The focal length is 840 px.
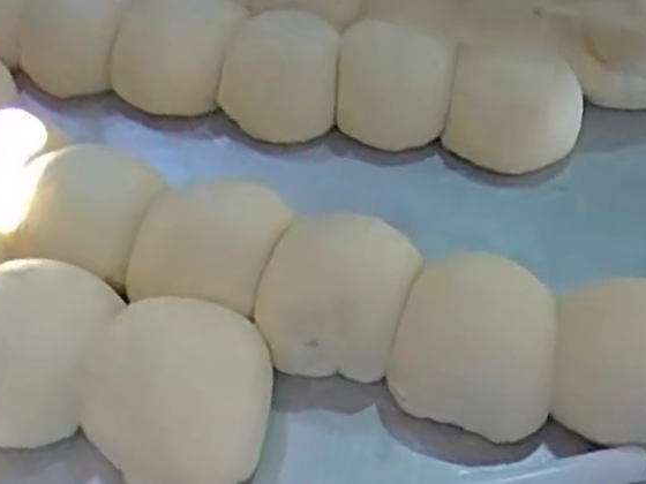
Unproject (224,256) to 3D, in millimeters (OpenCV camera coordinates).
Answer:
(-69, 10, 591)

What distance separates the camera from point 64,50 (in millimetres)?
770

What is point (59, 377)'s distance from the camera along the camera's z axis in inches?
20.27

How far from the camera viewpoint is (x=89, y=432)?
51.4cm

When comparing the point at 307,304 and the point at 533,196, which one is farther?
the point at 533,196

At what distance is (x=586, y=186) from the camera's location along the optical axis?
70.0 centimetres

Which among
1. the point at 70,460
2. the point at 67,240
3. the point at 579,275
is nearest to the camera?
the point at 70,460

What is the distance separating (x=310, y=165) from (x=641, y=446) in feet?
1.124

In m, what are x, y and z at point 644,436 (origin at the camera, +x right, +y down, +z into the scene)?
(0.201, 0.121, 0.518)

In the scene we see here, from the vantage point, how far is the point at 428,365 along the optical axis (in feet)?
1.796

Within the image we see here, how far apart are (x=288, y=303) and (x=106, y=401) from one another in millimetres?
128

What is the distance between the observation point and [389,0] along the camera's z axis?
0.743 m

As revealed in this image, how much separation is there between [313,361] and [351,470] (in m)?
0.075

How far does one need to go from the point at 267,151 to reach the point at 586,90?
30.2cm

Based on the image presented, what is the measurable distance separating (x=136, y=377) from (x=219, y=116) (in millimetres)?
299

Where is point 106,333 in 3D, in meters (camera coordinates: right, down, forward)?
(-0.133, 0.057, 0.526)

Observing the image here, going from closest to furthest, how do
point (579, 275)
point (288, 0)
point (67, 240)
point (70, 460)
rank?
point (70, 460) → point (67, 240) → point (579, 275) → point (288, 0)

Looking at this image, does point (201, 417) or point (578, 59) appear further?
point (578, 59)

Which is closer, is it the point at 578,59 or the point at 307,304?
the point at 307,304

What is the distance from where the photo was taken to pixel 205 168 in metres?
0.679

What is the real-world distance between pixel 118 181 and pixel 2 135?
0.367 ft

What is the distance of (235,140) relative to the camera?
721mm

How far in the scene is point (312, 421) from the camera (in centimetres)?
53.8
